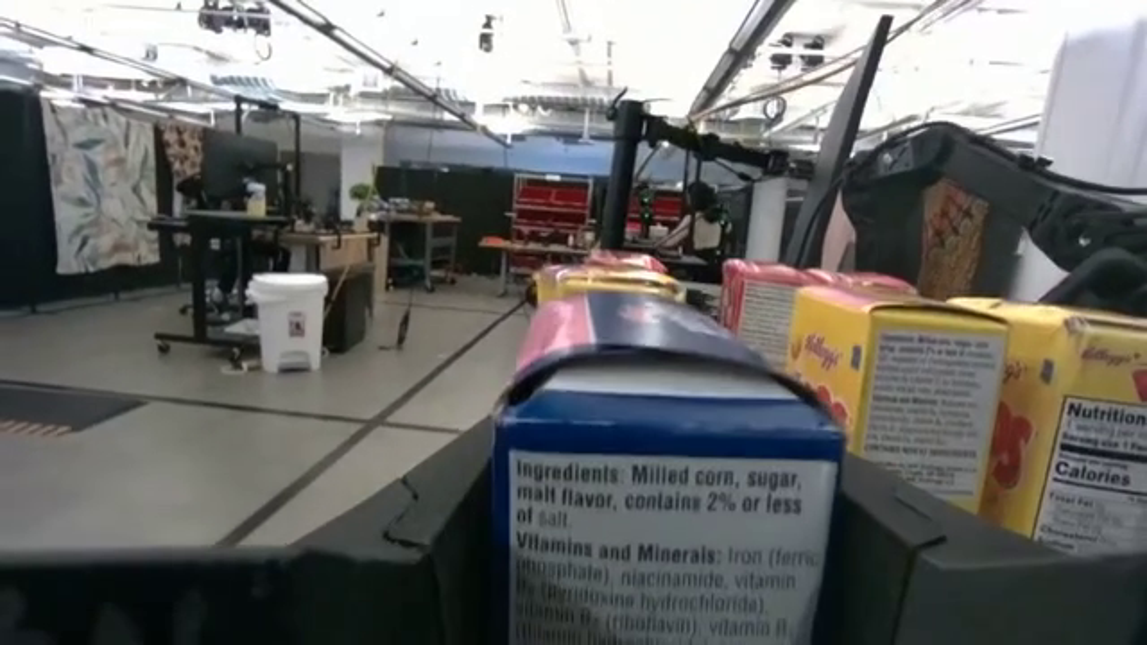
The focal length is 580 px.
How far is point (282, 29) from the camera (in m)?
4.93
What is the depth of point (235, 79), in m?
5.02
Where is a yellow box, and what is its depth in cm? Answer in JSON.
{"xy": [898, 355], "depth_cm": 17.2}
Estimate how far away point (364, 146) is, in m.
5.43
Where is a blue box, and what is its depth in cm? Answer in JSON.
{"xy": [671, 448], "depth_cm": 7.1}
